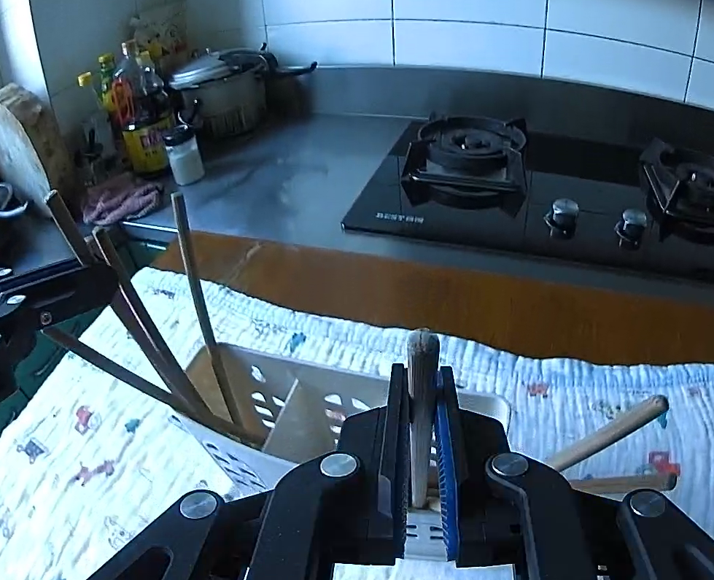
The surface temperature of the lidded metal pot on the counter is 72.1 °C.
1. Could you check which is nearer to the camera, point x=711, y=435 or point x=682, y=508?
point x=682, y=508
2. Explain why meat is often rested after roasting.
Resting lets the juices redistribute so that less is lost when the meat is cut.
3. I'd like the distance from the camera to the leaning chopsticks at x=198, y=296. (in millimetres)
267
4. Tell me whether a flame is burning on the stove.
No, there is no flame burning on the stove.
5. The cloth at x=636, y=391 vs point x=216, y=528: is the first one farther from the camera? (yes/no)
Yes
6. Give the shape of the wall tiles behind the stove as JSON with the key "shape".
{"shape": "rectangular"}
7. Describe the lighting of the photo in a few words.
Dim, with a cool bluish tint
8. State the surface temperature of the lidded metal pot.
The surface temperature of the lidded metal pot is 72.1 °C.
